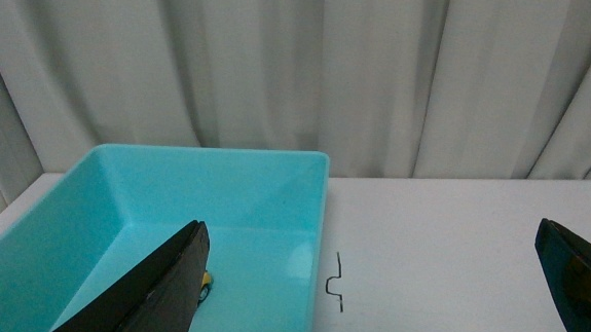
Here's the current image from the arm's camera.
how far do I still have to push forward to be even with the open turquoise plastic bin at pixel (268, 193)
about 27.0 cm
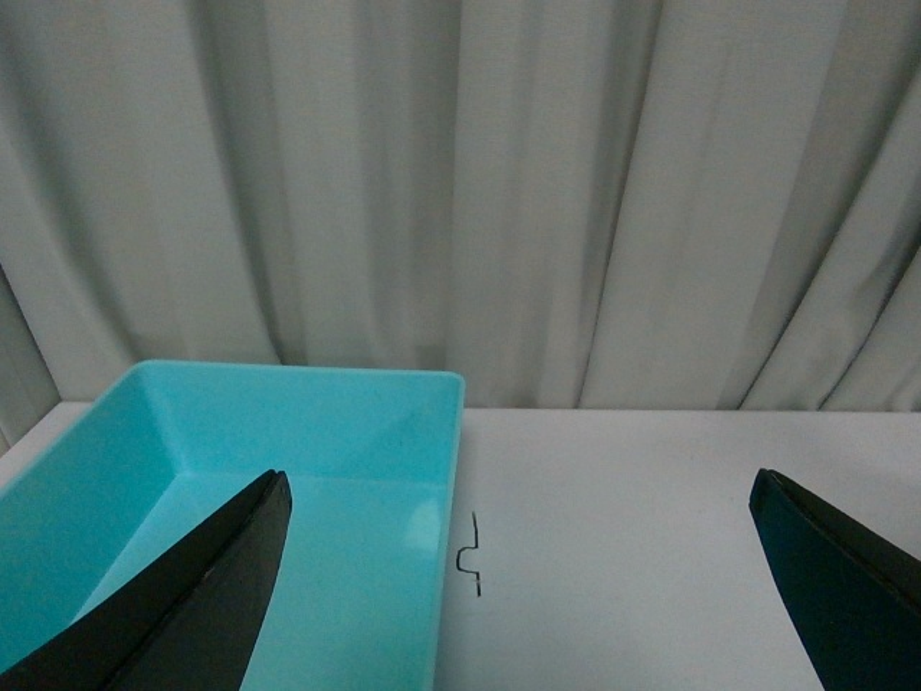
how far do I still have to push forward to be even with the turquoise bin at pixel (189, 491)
about 25.7 cm
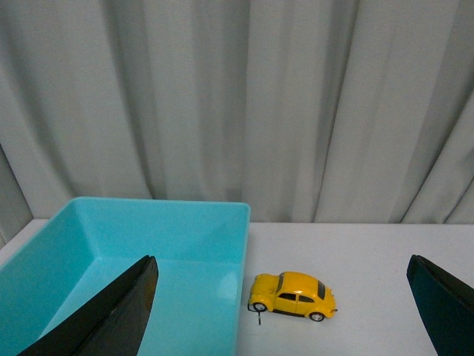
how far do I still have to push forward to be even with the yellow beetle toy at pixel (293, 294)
about 18.2 cm
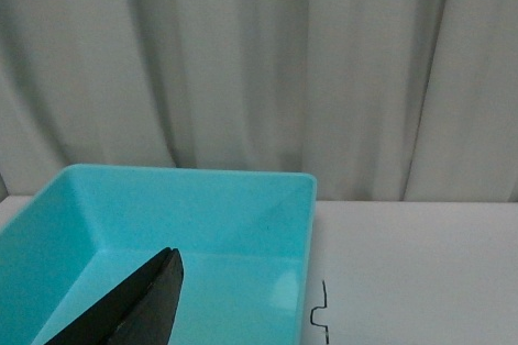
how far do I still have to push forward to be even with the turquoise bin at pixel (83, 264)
about 25.2 cm
